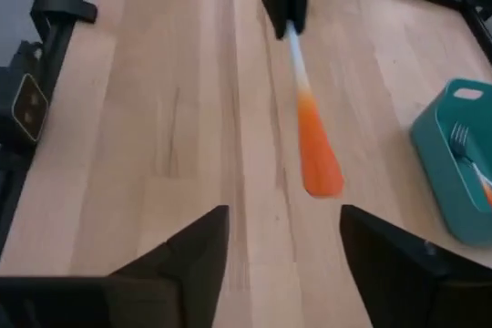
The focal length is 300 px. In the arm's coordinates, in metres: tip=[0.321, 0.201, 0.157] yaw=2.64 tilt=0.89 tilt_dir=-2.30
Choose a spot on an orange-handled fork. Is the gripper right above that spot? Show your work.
Orange-handled fork: pixel (320, 165)
Where the gripper would land: (216, 279)
Gap right in the picture ≈ 0.019 m
Gap up in the picture ≈ 0.026 m
Picture right, in the arm's axes = (cos(yaw), sin(yaw)) = (cos(2.64), sin(2.64)) = (-0.877, 0.481)
Picture up, in the arm's axes = (-sin(yaw), cos(yaw)) = (-0.481, -0.877)
Move = gap right × picture right + gap up × picture up = 0.019 × (-0.877, 0.481) + 0.026 × (-0.481, -0.877) = (-0.029, -0.014) m
Goal = tip + move = (0.321, 0.201) + (-0.029, -0.014) = (0.292, 0.187) m
Distance to move = √((-0.029)² + (-0.014)²) = 0.032 m
Lined up (within 0.02 m)? 0.032 ≥ 0.02, so no
